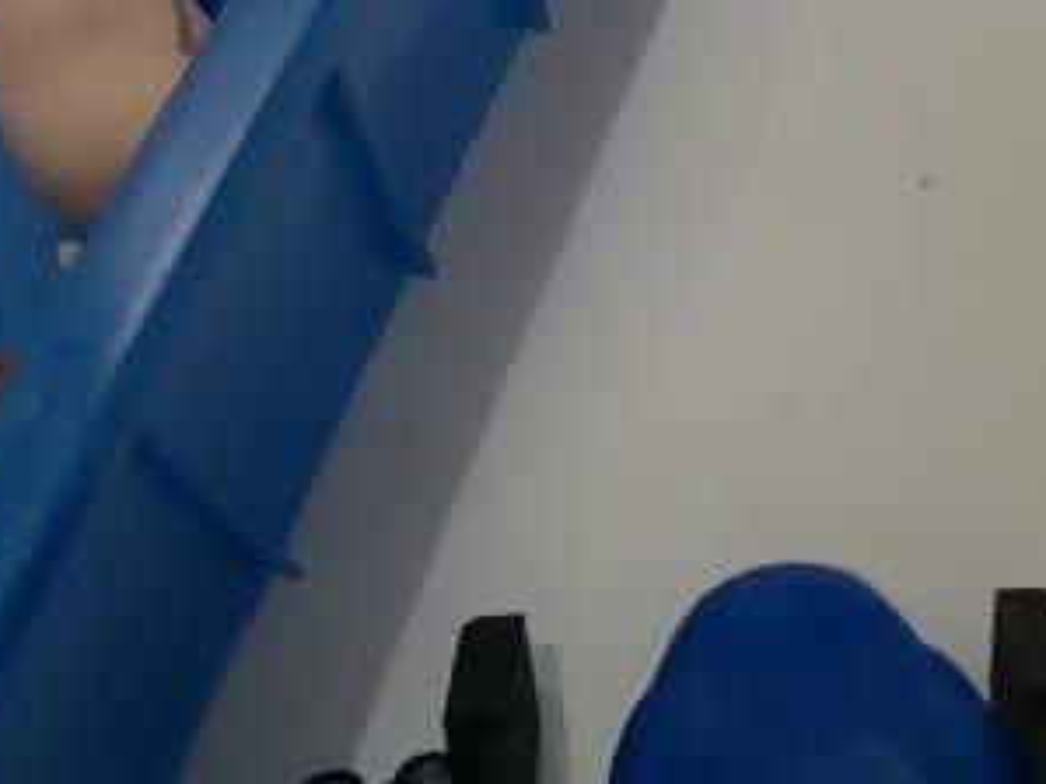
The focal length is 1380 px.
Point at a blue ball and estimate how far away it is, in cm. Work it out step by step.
Pixel: (809, 754)
Edges: (613, 757), (1008, 752)
Size in the image = sqrt((1008 - 613)^2 + (757 - 752)^2) = 395 px
Actual size: about 4.5 cm
Depth = focal length * actual size / size in the image = 1380 * 4.5 / 395 = 15.7 cm
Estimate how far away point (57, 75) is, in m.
0.182
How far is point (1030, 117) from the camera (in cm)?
21.7
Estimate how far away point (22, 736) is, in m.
0.133
